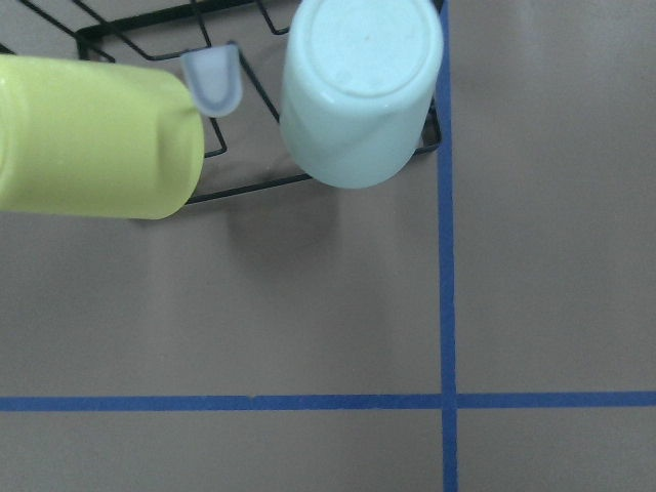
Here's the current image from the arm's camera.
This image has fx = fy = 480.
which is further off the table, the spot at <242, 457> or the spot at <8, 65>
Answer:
the spot at <8, 65>
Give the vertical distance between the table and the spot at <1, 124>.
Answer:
approx. 16.7 cm
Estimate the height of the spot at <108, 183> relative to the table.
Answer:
approx. 13.1 cm
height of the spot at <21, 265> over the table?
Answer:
approx. 0.0 cm
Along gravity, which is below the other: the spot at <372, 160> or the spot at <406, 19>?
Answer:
the spot at <372, 160>
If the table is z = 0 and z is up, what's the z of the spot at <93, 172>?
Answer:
approx. 13.9 cm
